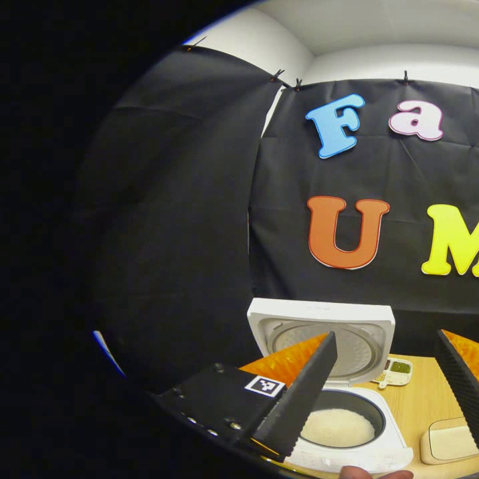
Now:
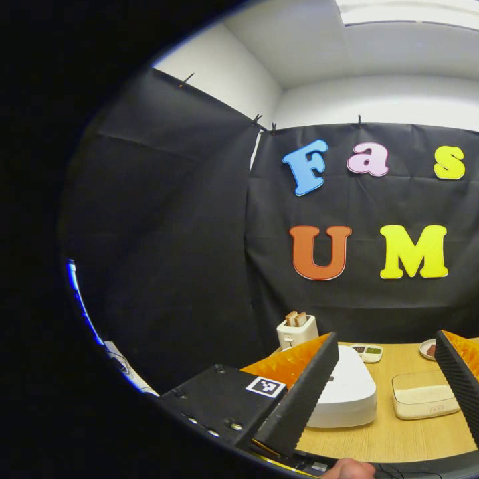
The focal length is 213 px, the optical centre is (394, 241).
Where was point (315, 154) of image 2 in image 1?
[348, 109]
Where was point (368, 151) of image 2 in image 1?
[417, 110]
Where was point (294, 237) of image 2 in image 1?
[312, 210]
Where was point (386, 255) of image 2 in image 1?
[432, 243]
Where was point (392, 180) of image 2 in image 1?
[447, 148]
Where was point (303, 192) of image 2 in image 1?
[329, 154]
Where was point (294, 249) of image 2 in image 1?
[312, 226]
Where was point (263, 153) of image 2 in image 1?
[283, 111]
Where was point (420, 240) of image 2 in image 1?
[477, 228]
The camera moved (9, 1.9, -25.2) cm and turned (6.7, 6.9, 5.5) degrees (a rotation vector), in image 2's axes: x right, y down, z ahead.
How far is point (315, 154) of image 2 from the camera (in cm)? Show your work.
Same point in image 1: (348, 109)
Lens distortion: too large to triangulate
Depth by eye ≈ 104.8 cm
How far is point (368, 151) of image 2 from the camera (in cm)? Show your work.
Same point in image 1: (417, 110)
Lens distortion: too large to triangulate
Depth by eye ≈ 108.1 cm
